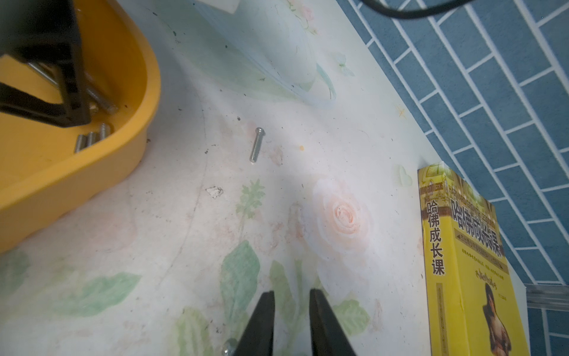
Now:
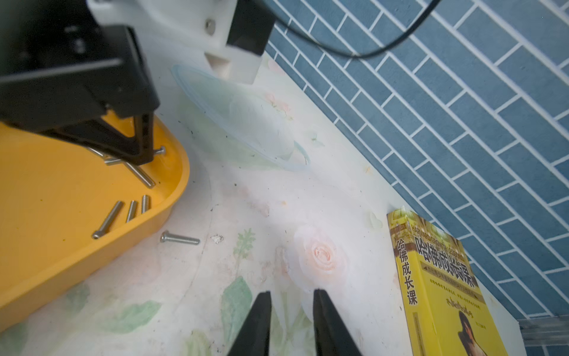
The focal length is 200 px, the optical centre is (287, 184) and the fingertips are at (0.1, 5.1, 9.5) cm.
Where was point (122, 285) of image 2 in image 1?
[81, 252]
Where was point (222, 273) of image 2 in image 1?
[222, 237]
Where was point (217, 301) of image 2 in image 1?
[216, 271]
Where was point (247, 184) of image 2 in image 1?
[254, 119]
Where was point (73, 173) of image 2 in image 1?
out of view
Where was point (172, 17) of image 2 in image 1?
out of view
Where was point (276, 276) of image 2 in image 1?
[289, 241]
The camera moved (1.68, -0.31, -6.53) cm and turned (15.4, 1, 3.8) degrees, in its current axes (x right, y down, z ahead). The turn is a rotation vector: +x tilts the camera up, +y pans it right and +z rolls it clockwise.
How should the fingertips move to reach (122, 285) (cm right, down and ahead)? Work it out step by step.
Same point in image 1: (81, 252)
Lens distortion: small
Without the rotation = (81, 252) rotated by (-15.4, -1, -3.8) degrees = (48, 339)
Parallax in x = 48 − 122 = -74 px
Pixels from centre = 48 − 287 = -239 px
Depth = (focal length × move right − pixels from centre × move ahead) / parallax = (200 × 1.68 − (-239) × (-6.53)) / (-74) = (336 − 1560.67) / (-74) = -1224.67 / (-74) = 16.5 cm
Right of the camera ≈ -13.7 cm
Down from the camera ≈ 7.8 cm
Offset = (right, down, depth) − fingertips = (-13.7, 7.8, 16.5) − (0.1, 5.1, 9.5) = (-13.8, 2.7, 7.0) cm
Between the fingers? no
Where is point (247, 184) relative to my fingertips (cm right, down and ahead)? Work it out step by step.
Same point in image 1: (254, 119)
Lens distortion: small
Without the rotation = (254, 119) rotated by (-15.4, -1, -3.8) degrees = (250, 177)
Parallax in y = 177 − 184 = -7 px, too small to triangulate
Depth by eye ≈ 28.3 cm
Right of the camera = (x − centre x) × depth / focal length = (247 − 287) × 28.3 / 200 = -5.7 cm
Down from the camera = (y − centre y) × depth / focal length = (184 − 184) × 28.3 / 200 = 0.0 cm
Offset = (right, down, depth) − fingertips = (-5.7, 0.0, 28.3) − (0.1, 5.1, 9.5) = (-5.8, -5.1, 18.8) cm
Between the fingers? no
